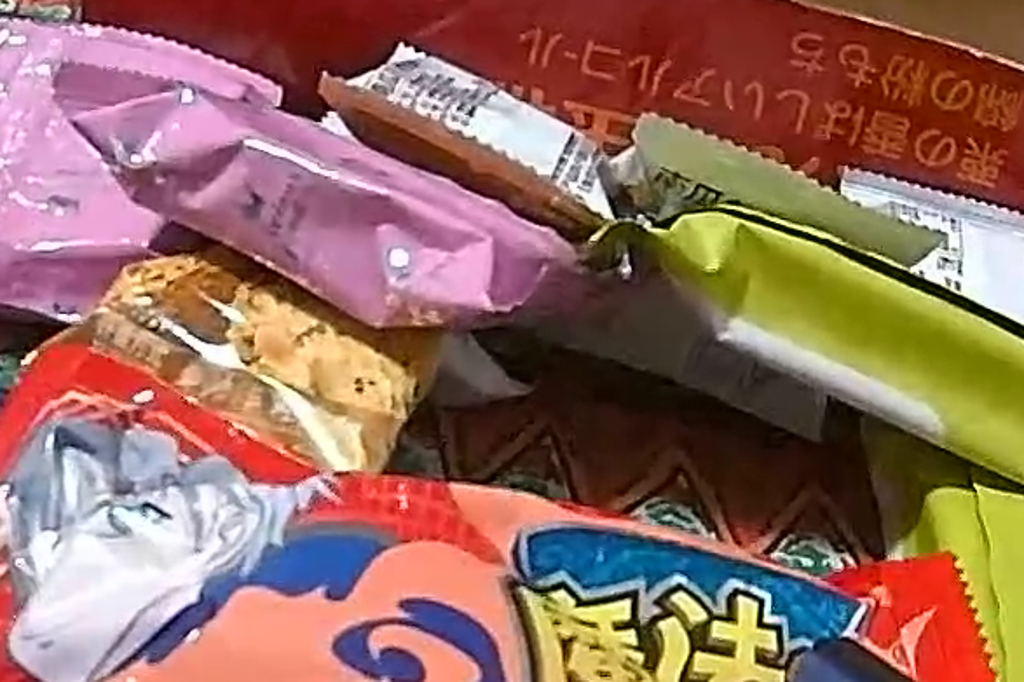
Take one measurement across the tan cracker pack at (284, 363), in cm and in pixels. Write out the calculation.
Actual size ~ 5.2 cm
Opposite edges: (105, 293), (412, 414)
Size in the image = sqrt((412 - 105)**2 + (414 - 293)**2) = 330 px
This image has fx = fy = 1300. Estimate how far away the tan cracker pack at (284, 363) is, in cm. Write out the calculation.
Depth = focal length * actual size / size in the image = 1300 * 5.2 / 330 = 20.5 cm
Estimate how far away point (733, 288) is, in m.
0.197
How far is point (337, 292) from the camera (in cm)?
19.8
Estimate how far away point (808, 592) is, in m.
0.162
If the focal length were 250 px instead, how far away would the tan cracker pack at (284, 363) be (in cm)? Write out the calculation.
Depth = focal length * actual size / size in the image = 250 * 5.2 / 330 = 3.9 cm
